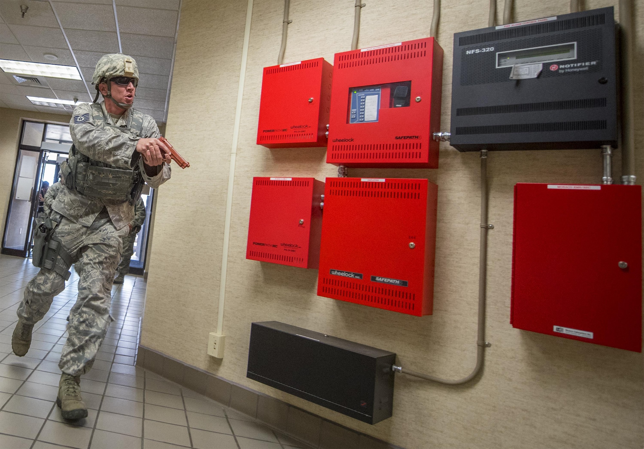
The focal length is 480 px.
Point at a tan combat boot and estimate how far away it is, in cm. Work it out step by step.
Pixel: (71, 398)
Endpoints: (66, 373), (74, 420)
Apparent span = √((74 - 66)² + (420 - 373)²) = 48 px
True span ≈ 21.1 cm
Depth = focal length · true span / apparent span = 480 · 21.1 / 48 = 211.0 cm
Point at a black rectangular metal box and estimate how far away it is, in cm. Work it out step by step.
Pixel: (541, 97)
Endpoints: (451, 104), (616, 64)
Apparent span = √((616 - 451)² + (104 - 64)²) = 170 px
True span ≈ 62.4 cm
Depth = focal length · true span / apparent span = 480 · 62.4 / 170 = 176.2 cm
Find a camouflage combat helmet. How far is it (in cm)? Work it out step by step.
Pixel: (113, 72)
Endpoints: (94, 102), (125, 55)
Apparent span = √((125 - 94)² + (102 - 55)²) = 56 px
True span ≈ 28.7 cm
Depth = focal length · true span / apparent span = 480 · 28.7 / 56 = 246.0 cm
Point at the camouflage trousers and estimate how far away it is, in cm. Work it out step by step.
Pixel: (90, 289)
Endpoints: (63, 371), (103, 209)
Apparent span = √((103 - 63)² + (371 - 209)²) = 167 px
True span ≈ 83.1 cm
Depth = focal length · true span / apparent span = 480 · 83.1 / 167 = 238.9 cm
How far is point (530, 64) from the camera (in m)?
1.80
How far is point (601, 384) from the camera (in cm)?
171.0
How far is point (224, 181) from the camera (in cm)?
279.7
